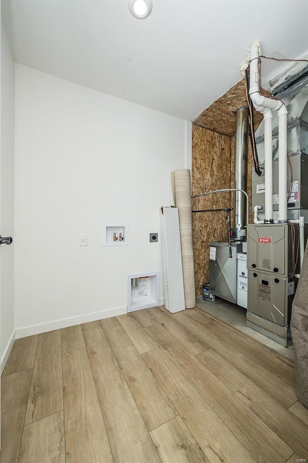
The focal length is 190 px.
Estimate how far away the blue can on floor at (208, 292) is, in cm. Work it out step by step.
Edges: (207, 283), (209, 301)
Real size ≈ 28.1 cm
Apparent size = √((209 − 207)² + (301 − 283)²) = 18 px
Distance from the camera = focal length × real size ÷ apparent size = 190 × 28.1 ÷ 18 = 296.6 cm
